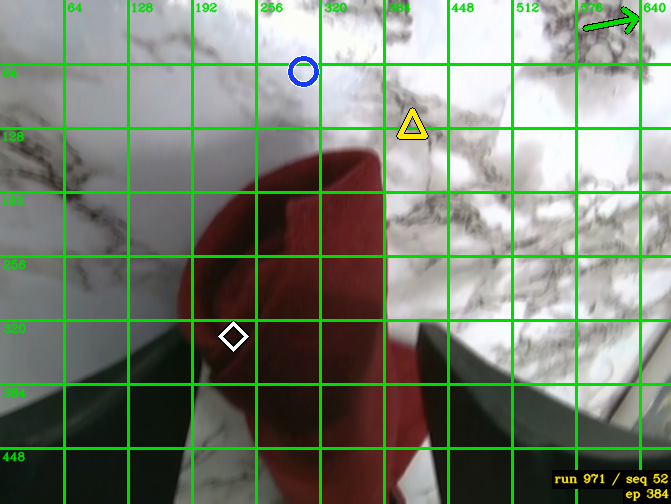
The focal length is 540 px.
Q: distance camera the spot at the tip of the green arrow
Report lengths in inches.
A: approximately 7.5 inches
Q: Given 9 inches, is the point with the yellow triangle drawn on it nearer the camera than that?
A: yes
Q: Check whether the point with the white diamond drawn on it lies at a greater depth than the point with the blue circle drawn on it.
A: no
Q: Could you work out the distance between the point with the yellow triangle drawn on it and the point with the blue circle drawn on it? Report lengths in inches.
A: approximately 1.6 inches
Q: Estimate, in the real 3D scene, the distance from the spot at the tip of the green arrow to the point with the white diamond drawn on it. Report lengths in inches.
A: approximately 7.1 inches
